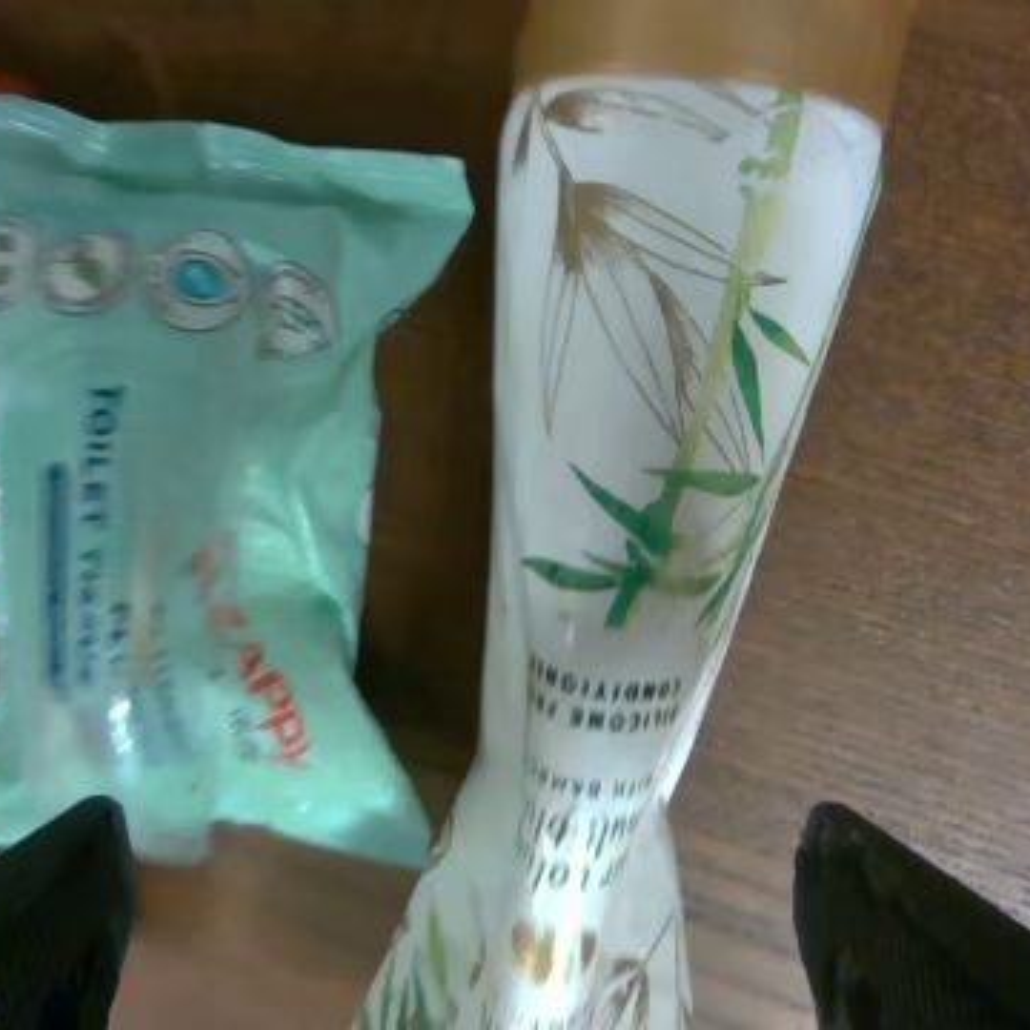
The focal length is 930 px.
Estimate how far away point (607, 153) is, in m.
0.10
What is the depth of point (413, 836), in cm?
15.9
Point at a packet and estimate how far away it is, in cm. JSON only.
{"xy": [201, 256], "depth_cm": 12.7}
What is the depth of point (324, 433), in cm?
13.9
